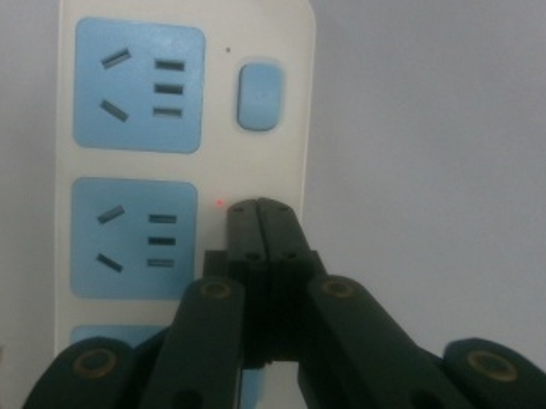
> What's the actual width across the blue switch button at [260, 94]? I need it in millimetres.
12 mm
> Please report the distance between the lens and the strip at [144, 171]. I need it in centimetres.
10.2 cm
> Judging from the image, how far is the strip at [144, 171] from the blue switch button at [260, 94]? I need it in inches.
1.5 in
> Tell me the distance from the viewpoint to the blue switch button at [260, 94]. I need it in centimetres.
10.2 cm
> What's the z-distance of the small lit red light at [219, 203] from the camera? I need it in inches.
4.1 in
